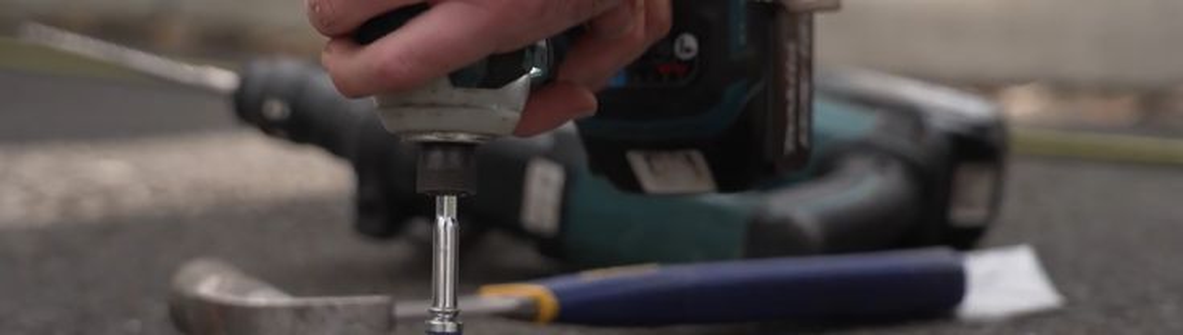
I'd like the distance from the camera to the metal rod located at (131, 58).
[a] 1.93 metres
[b] 1.12 metres
[c] 3.33 metres
Answer: a
When you look at this picture and think about how far things are from the camera, which would you say is nearer, the spot at (950, 274) or the spot at (461, 168)?
[a] the spot at (950, 274)
[b] the spot at (461, 168)
Answer: b
What is the depth value of the spot at (551, 4)?
[a] 1.17 metres
[b] 0.54 metres
Answer: a
Compute the depth of the spot at (517, 195) in camera coordinates.
[a] 0.79 metres
[b] 1.64 metres
Answer: b
How long would a straight line from the spot at (551, 4) to the metal rod located at (131, 58) be?
[a] 3.69 metres
[b] 0.81 metres
[c] 1.73 metres
[d] 7.88 metres
Answer: b
